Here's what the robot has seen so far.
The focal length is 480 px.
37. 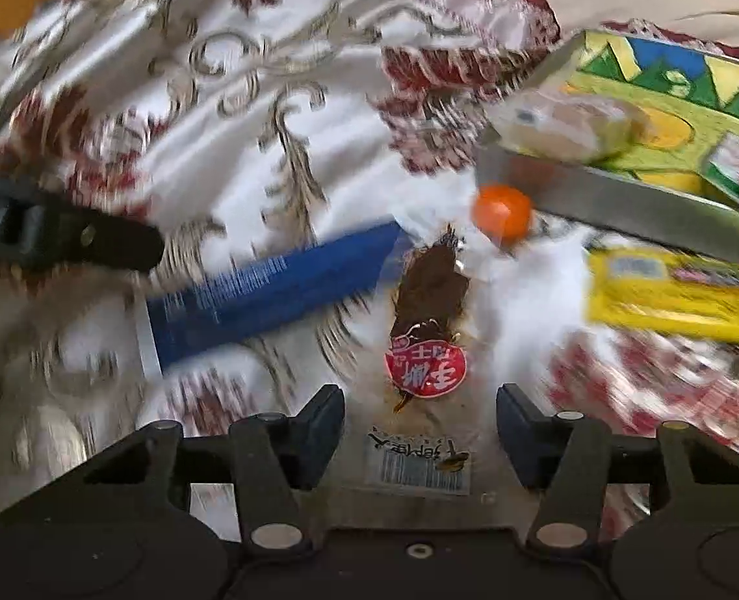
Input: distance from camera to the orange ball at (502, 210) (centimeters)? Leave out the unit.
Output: 24.1
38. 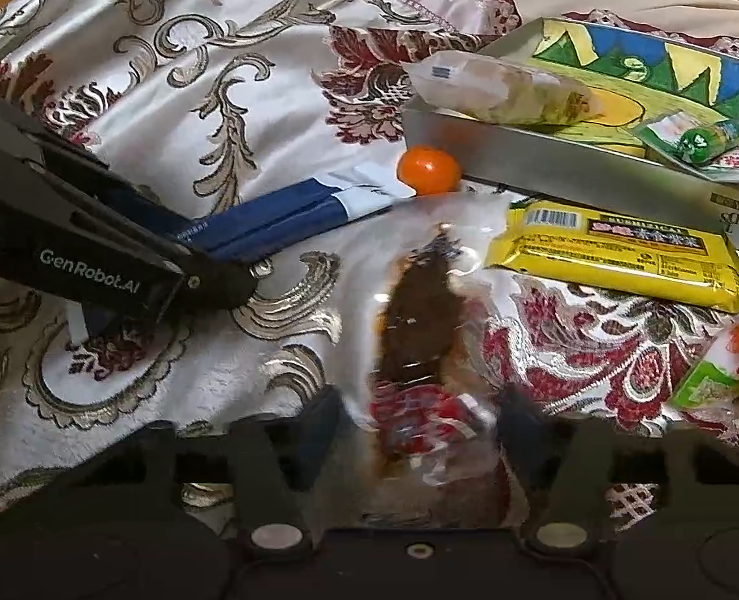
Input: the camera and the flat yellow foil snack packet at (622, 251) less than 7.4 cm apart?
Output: No
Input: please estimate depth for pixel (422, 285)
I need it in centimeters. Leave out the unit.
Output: 18.6
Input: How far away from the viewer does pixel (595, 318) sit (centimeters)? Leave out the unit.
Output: 16.7
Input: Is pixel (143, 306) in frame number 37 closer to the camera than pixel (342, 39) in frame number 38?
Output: Yes
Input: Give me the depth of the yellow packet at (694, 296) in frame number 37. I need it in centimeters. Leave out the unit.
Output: 17.3
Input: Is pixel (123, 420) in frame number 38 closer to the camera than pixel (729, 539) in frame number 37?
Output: No
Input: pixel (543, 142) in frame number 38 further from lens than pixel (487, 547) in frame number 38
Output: Yes
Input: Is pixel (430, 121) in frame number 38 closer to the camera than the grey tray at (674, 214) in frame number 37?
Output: No
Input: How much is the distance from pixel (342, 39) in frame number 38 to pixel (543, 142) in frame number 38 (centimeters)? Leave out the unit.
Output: 18.9
